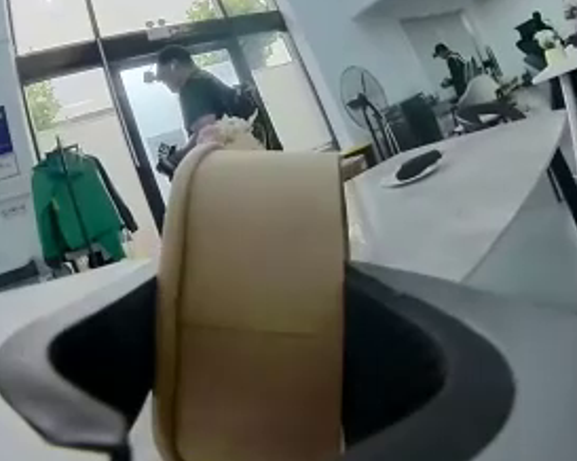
Depth check: which is nearer the camera, the surface at [127, 49] or the table at [482, 174]?
Answer:
the table at [482, 174]
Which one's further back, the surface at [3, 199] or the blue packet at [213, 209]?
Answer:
not in the image
i need the depth for the surface at [108, 121]
Say it as you would aloud.
Answer:
nine feet
Now determine: the surface at [151, 146] or the surface at [523, 225], which is farther from the camera?
Answer:
the surface at [151, 146]
